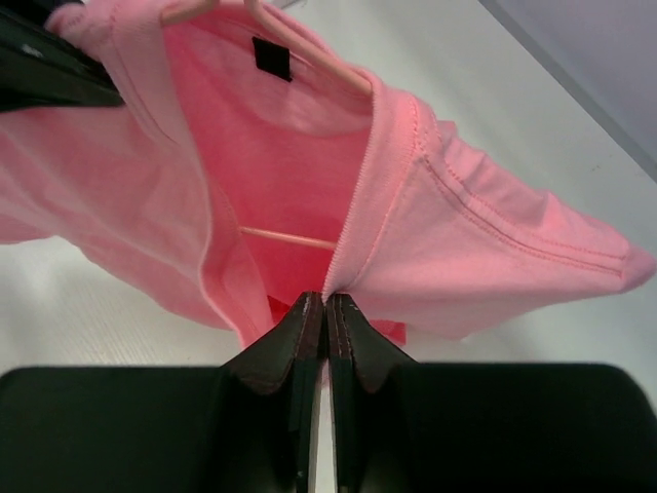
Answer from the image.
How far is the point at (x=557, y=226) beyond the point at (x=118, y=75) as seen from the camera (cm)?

2.6 cm.

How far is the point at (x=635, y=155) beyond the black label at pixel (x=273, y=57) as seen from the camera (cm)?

34.1 cm.

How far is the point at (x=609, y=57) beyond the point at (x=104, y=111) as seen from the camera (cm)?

31.5 cm.

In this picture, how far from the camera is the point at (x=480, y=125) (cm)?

46.7 cm.

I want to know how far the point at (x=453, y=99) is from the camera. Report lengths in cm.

47.5 cm.

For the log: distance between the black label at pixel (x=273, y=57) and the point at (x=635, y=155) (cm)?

51.7 cm.

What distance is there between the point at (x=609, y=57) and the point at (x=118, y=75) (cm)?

53.9 cm.

